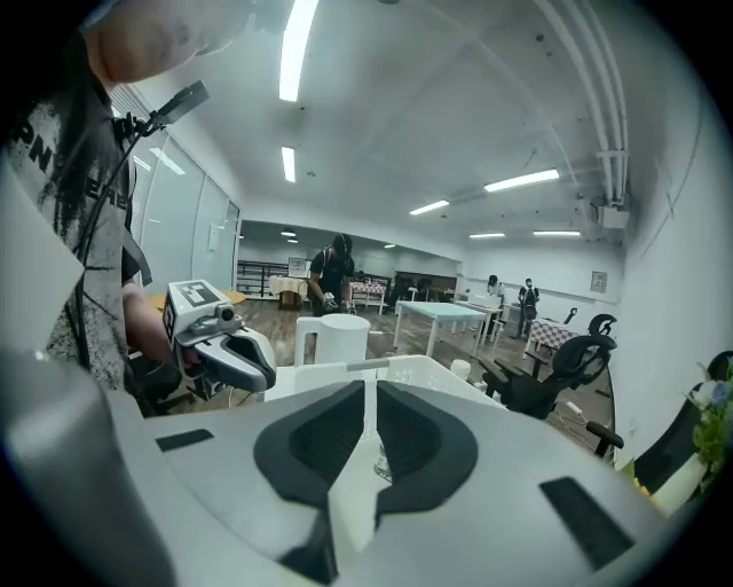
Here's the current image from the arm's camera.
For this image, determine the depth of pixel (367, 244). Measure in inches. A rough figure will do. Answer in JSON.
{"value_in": 223}
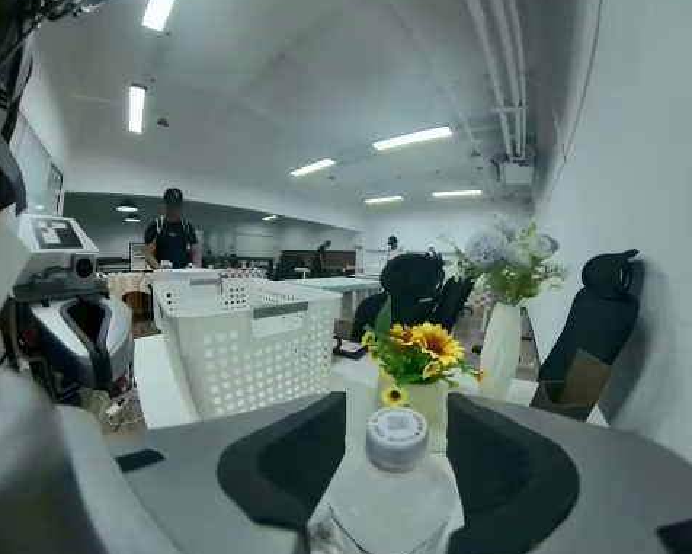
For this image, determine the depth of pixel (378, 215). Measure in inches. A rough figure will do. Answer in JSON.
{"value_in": 261}
